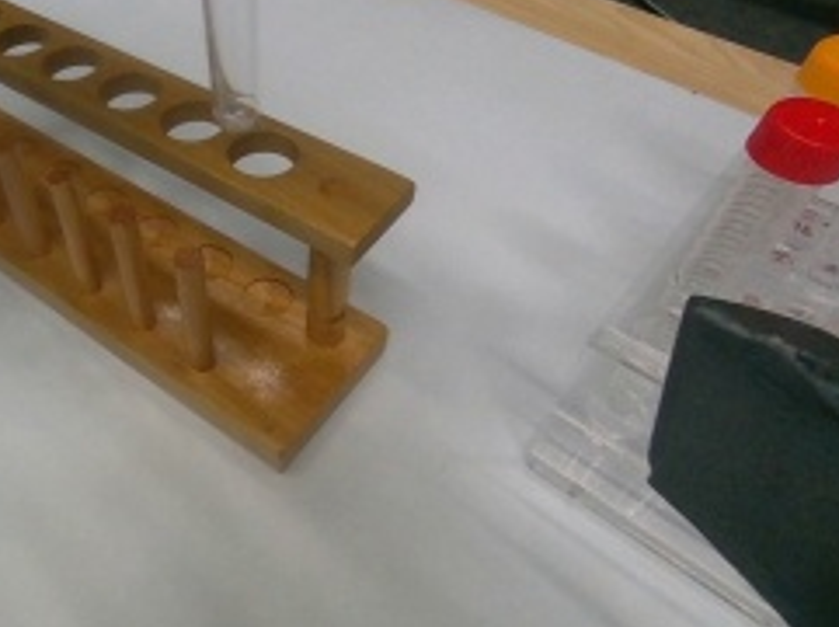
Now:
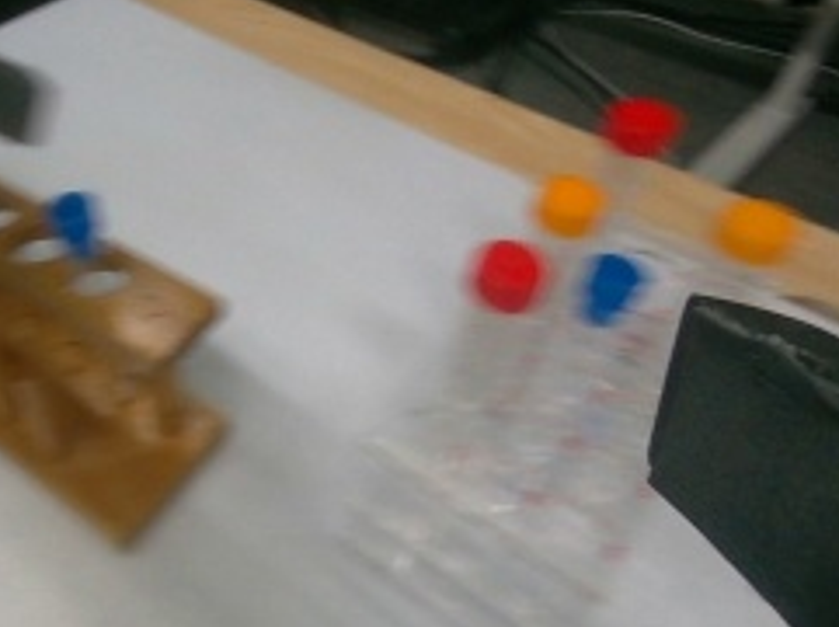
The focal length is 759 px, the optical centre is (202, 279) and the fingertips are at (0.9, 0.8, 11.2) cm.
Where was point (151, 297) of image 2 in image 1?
[330, 180]
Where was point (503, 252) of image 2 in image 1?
[805, 110]
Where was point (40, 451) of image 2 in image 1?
[181, 357]
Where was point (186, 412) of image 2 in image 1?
[343, 320]
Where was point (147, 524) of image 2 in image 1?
[306, 439]
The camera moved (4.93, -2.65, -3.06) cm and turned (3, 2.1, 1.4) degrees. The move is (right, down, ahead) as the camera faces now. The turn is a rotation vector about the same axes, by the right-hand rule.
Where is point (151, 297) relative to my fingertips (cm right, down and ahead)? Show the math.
In image 1: (330, 180)
Lens distortion: small
Corrected for the turn = (330, 180) rotated by (-3, -2.1, -1.4) degrees = (299, 218)
Shift in x = 299 − 151 = 148 px
Pixels from centre = 299 − 202 = 97 px
Depth = (focal length × move right − pixels from centre × move ahead) / shift = (759 × 4.93 − 97 × (-3.06)) / 148 = (3741.87 − (-296.82)) / 148 = 4038.69 / 148 = 27.3 cm
Right of the camera = (x − centre x) × depth / focal length = (151 − 202) × 27.3 / 759 = -1.8 cm
Down from the camera = (y − centre y) × depth / focal length = (297 − 279) × 27.3 / 759 = 0.6 cm
From the fingertips = (right, down, depth) − fingertips = (-1.8, 0.6, 27.3) − (0.9, 0.8, 11.2) = (-2.7, -0.2, 16.1) cm
Between the fingers? no
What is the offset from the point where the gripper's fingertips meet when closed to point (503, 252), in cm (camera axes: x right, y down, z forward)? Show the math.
In image 1: (805, 110)
Lens distortion: small
Corrected for the turn = (805, 110) rotated by (-3, -2.1, -1.4) degrees = (751, 142)
Shift in x = 751 − 503 = 248 px
Pixels from centre = 751 − 202 = 549 px
Depth = (focal length × move right − pixels from centre × move ahead) / shift = (759 × 4.93 − 549 × (-3.06)) / 248 = (3741.87 − (-1679.94)) / 248 = 5421.81 / 248 = 21.9 cm
Right of the camera = (x − centre x) × depth / focal length = (503 − 202) × 21.9 / 759 = 8.7 cm
Down from the camera = (y − centre y) × depth / focal length = (252 − 279) × 21.9 / 759 = -0.8 cm
From the fingertips = (right, down, depth) − fingertips = (8.7, -0.8, 21.9) − (0.9, 0.8, 11.2) = (7.8, -1.6, 10.7) cm
Between the fingers? no
